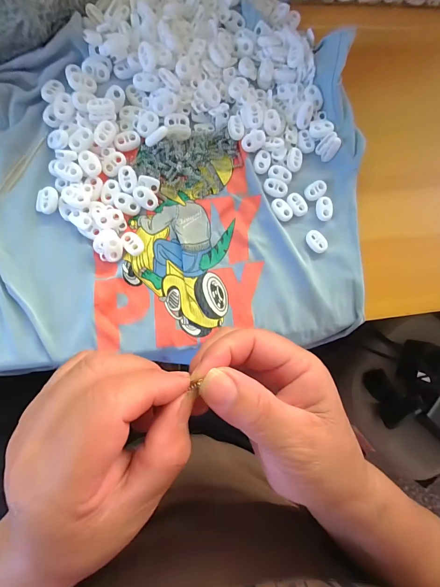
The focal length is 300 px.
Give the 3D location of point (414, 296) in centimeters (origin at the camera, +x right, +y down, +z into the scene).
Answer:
(34.4, 0.5, 52.3)

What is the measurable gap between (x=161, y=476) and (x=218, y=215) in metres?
0.20

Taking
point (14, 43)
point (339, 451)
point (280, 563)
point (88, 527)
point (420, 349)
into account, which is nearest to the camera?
point (88, 527)

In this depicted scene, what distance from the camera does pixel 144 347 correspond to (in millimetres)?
251

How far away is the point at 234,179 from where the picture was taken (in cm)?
27.1

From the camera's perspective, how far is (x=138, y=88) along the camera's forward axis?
10.27 inches

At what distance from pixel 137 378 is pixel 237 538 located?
0.18 meters

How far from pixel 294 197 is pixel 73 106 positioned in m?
0.20

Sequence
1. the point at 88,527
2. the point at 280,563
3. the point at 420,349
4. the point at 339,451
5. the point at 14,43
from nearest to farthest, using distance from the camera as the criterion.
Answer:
1. the point at 88,527
2. the point at 339,451
3. the point at 280,563
4. the point at 14,43
5. the point at 420,349

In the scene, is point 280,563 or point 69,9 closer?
point 280,563

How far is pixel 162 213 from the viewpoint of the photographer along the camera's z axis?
0.26 m

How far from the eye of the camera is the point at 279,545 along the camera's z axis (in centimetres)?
21.8

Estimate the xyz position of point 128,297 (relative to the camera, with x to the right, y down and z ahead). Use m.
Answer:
(-0.077, 0.004, 0.249)

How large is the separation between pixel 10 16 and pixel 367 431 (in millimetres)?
665

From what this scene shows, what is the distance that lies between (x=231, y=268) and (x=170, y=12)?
0.737 ft

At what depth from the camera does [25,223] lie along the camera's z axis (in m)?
0.24

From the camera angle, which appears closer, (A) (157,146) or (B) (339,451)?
(B) (339,451)

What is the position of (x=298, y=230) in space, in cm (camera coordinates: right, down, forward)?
(7.3, -5.8, 27.3)

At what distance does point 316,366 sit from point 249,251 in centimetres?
13.1

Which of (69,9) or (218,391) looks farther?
(69,9)

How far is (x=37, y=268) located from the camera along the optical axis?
0.24 metres

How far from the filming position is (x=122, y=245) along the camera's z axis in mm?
248

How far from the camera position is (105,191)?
0.25m
